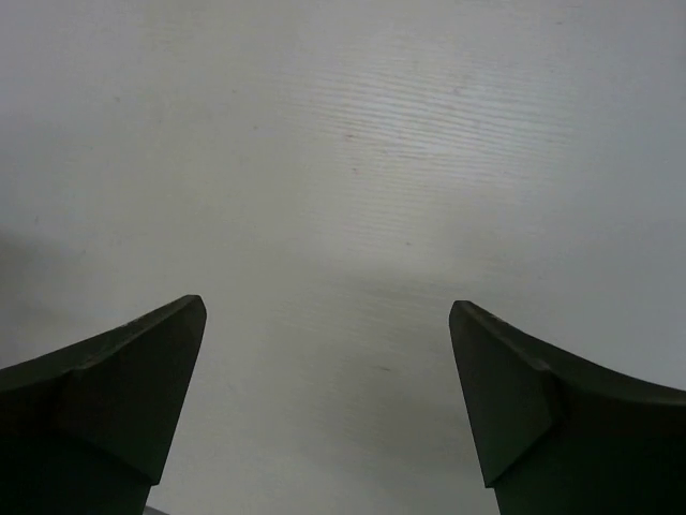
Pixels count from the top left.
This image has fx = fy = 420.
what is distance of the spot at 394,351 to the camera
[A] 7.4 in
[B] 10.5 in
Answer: [B] 10.5 in
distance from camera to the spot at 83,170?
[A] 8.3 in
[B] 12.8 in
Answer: [B] 12.8 in
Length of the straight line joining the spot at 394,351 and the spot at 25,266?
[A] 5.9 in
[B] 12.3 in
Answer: [B] 12.3 in
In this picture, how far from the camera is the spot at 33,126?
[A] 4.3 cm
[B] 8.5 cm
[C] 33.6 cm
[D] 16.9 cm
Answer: [C] 33.6 cm
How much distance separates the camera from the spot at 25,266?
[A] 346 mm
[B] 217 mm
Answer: [A] 346 mm
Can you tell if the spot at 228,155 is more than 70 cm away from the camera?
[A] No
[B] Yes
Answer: [A] No
